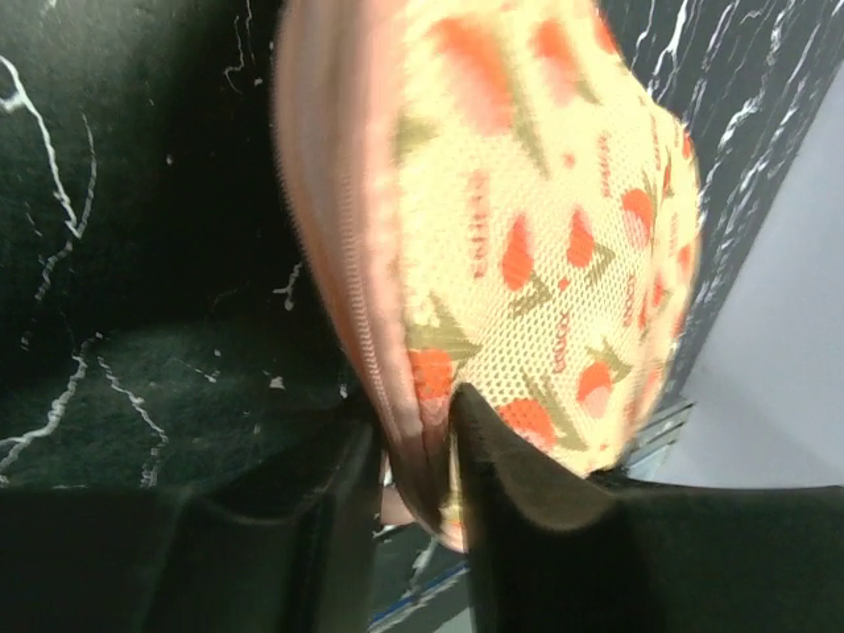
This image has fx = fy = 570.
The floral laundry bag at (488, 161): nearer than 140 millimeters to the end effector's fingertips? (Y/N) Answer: Y
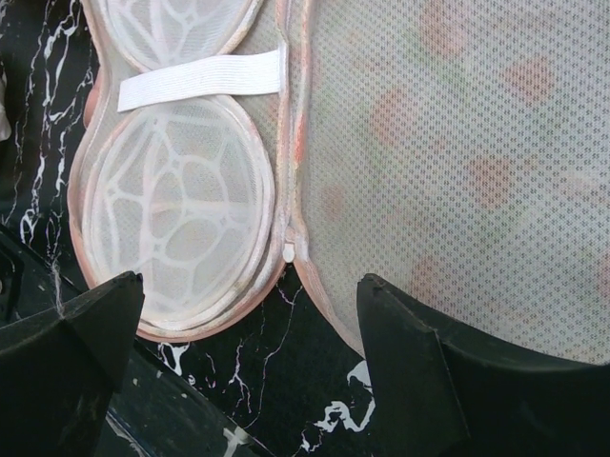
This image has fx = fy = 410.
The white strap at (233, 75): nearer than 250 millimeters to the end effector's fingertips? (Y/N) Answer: Y
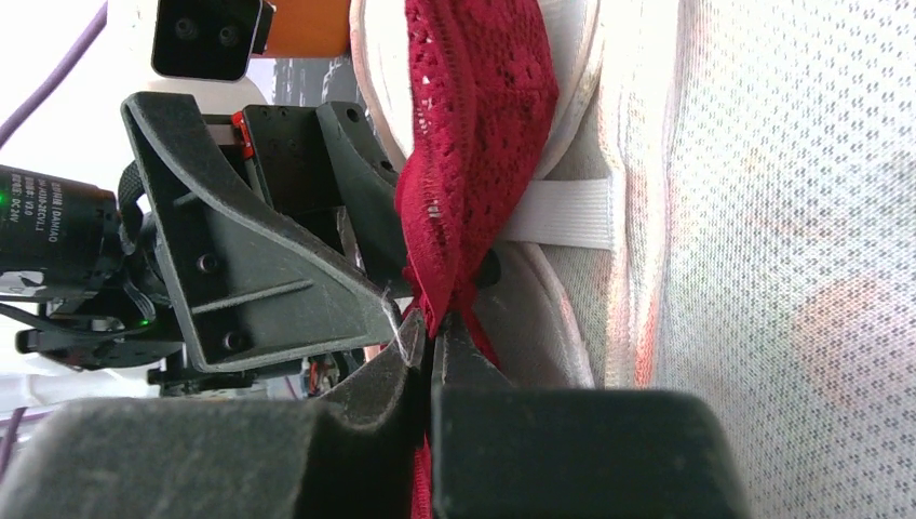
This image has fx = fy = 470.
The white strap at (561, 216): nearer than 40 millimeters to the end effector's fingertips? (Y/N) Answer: N
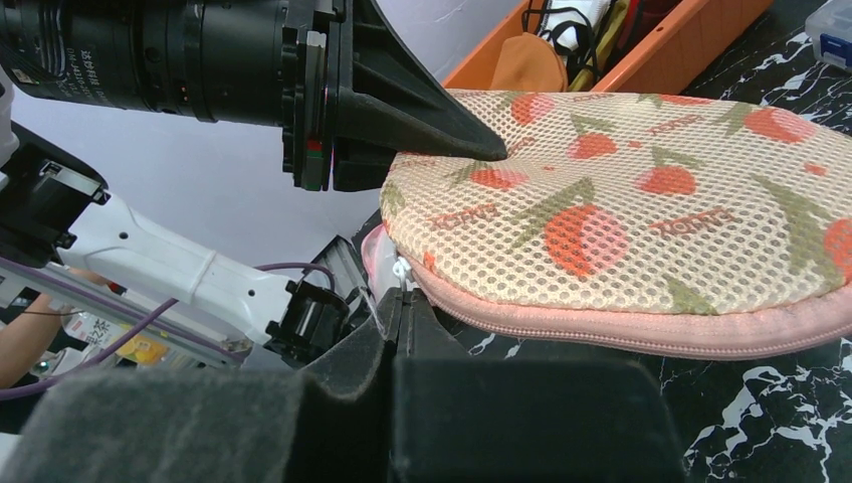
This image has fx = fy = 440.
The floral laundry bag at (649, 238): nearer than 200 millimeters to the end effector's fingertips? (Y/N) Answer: Y
